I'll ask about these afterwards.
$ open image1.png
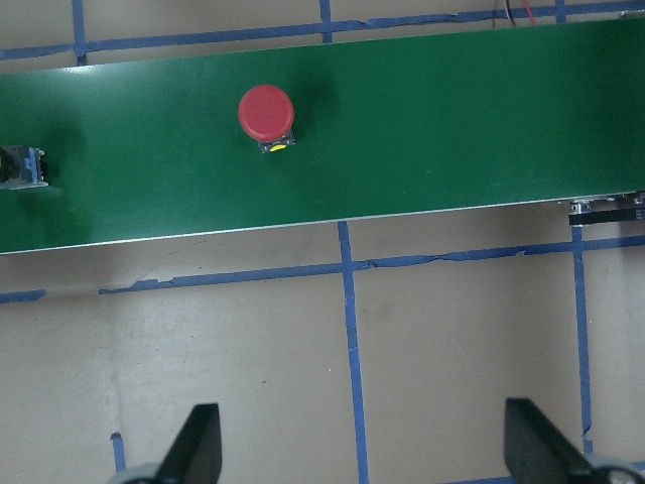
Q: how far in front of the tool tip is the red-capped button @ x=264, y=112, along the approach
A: About 7.7 in
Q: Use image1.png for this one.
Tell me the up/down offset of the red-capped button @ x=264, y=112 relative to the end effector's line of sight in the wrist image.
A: Up 5.2 in
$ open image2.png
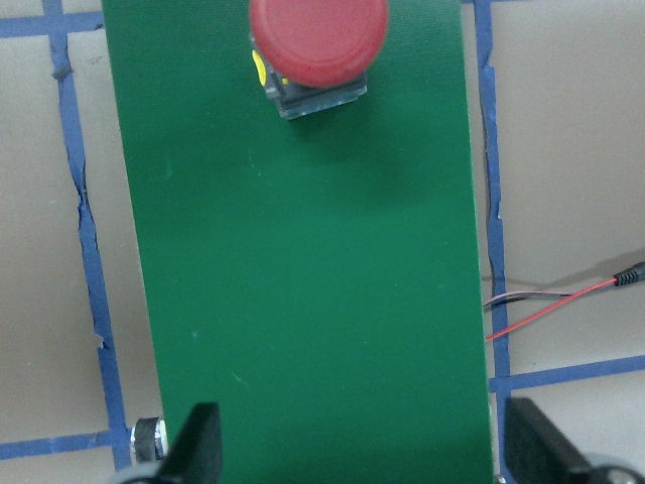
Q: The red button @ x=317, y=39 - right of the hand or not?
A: No
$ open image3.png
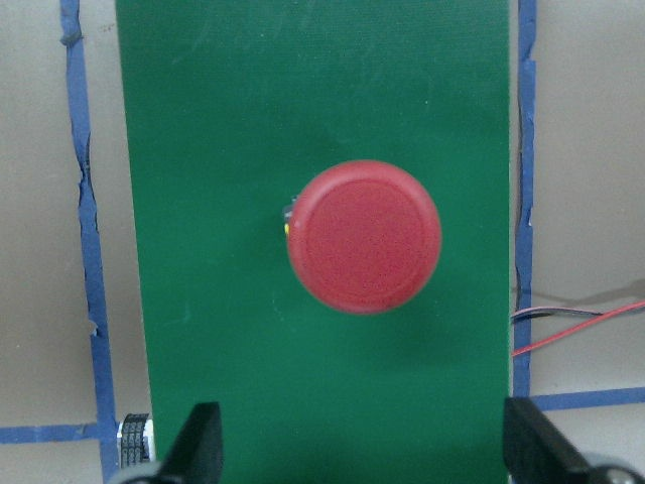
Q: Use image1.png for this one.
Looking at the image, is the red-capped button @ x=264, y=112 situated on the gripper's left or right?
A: Left
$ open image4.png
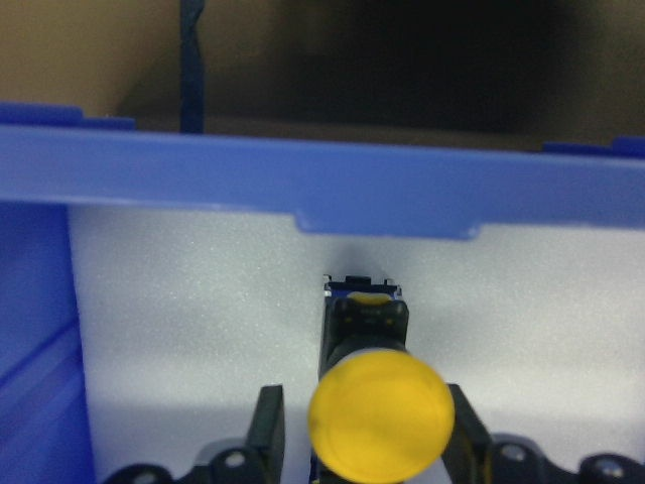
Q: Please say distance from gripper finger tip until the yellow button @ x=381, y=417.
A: About 1.5 in
